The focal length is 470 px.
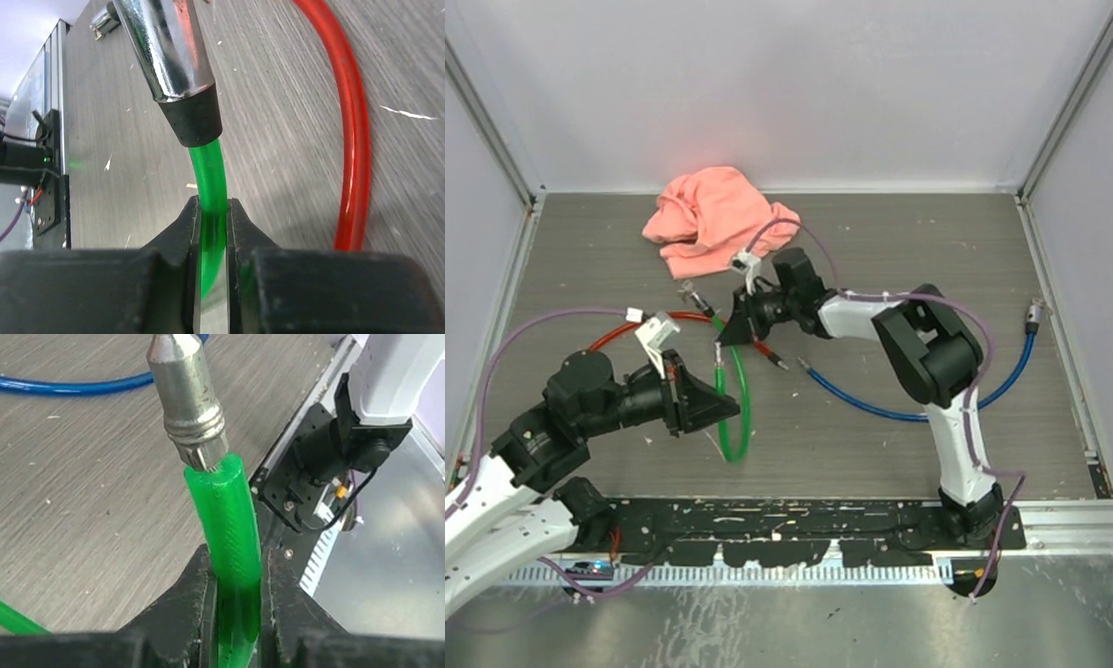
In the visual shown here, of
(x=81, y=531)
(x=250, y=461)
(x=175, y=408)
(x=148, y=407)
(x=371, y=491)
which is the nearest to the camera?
(x=175, y=408)

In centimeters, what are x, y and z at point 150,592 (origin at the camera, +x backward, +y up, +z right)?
(-40.1, -7.8, -6.1)

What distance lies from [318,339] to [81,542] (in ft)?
1.653

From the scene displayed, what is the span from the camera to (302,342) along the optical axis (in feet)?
2.215

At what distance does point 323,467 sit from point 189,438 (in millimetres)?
464

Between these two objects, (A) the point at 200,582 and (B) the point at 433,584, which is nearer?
(A) the point at 200,582

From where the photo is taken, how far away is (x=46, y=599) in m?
0.349

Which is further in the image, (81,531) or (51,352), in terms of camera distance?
(51,352)

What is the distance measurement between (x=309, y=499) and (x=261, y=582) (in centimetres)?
44.8

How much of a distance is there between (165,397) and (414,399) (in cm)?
38.0

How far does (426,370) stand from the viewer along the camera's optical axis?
37.2 cm

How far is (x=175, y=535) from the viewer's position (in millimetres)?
435

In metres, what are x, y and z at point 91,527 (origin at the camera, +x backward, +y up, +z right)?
(-0.389, -0.022, -0.107)

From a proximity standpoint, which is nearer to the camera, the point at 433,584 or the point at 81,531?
the point at 81,531

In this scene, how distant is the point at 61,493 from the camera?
38.4 cm

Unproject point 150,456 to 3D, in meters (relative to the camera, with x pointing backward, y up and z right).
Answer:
(-0.448, 0.042, -0.069)

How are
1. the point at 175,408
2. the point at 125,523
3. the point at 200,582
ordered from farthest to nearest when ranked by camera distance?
the point at 125,523 > the point at 200,582 > the point at 175,408

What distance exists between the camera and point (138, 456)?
0.440 meters

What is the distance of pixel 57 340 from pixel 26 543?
0.194 m

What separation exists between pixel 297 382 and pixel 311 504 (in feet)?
0.615

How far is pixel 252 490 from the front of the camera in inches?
20.17

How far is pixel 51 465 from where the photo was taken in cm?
38.7

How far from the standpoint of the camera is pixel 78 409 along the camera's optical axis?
419 millimetres
